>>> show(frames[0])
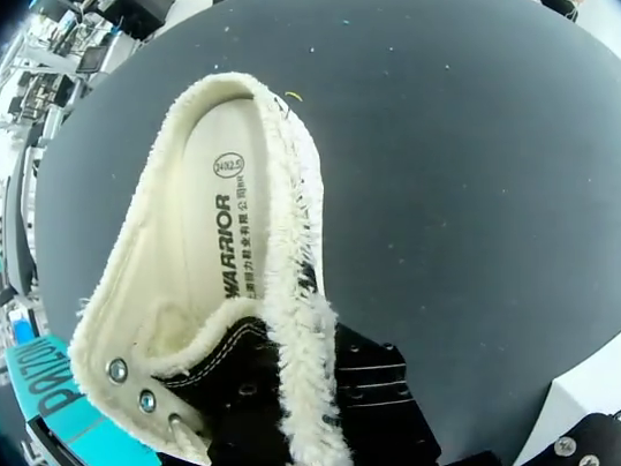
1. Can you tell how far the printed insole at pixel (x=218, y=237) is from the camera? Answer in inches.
About 4.2 inches.
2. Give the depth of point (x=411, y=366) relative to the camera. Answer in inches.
Close to 4.7 inches.
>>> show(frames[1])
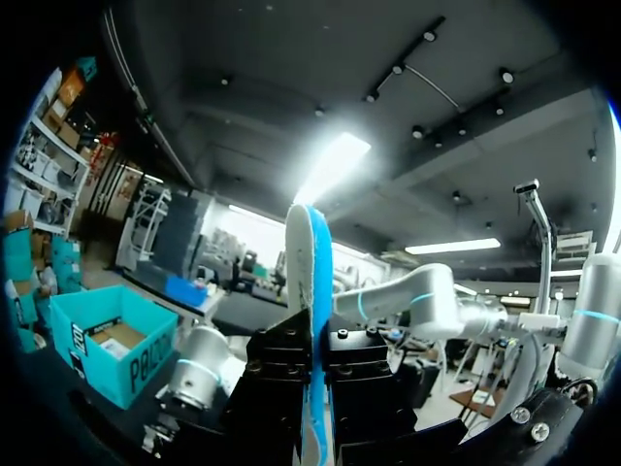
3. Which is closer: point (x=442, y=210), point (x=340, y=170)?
Closer: point (x=340, y=170)
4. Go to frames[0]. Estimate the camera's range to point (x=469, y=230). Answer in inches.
I'd estimate 4.4 inches.
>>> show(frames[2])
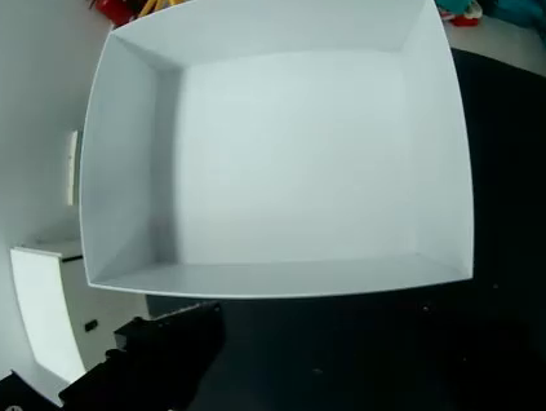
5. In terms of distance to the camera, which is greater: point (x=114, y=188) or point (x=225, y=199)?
Farther: point (x=225, y=199)
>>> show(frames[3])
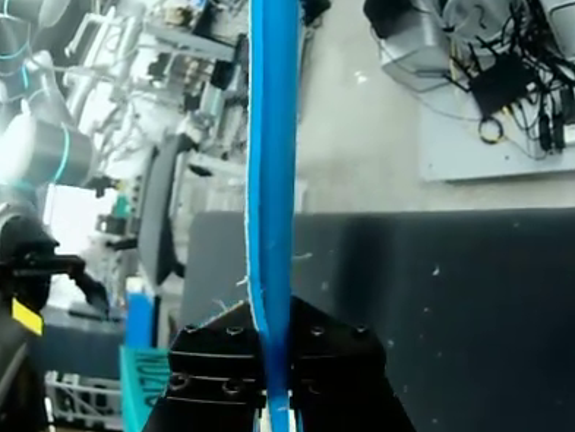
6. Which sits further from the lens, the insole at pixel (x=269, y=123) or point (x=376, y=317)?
point (x=376, y=317)
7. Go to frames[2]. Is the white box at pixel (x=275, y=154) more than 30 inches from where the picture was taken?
No.
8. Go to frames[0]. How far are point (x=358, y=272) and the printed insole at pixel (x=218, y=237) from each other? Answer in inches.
I get 2.8 inches.
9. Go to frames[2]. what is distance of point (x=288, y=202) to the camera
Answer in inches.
13.6 inches, roughly.
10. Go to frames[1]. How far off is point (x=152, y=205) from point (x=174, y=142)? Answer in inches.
Around 52.4 inches.
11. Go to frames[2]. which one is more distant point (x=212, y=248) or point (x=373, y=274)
Point (x=212, y=248) is more distant.
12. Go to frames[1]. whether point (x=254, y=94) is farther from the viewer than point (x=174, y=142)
No.
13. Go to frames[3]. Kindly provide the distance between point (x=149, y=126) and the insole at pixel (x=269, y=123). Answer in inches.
I get 168.6 inches.
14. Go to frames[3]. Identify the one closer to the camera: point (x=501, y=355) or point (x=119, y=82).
Point (x=501, y=355), it seems.
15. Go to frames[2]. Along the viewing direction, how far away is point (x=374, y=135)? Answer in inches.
12.9 inches.
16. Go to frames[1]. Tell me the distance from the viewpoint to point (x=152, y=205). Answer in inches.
It's roughly 116.8 inches from the lens.
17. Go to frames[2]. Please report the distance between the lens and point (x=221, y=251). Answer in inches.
It's 14.2 inches away.
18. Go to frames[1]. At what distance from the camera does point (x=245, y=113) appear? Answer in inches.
I'd say 93.6 inches.
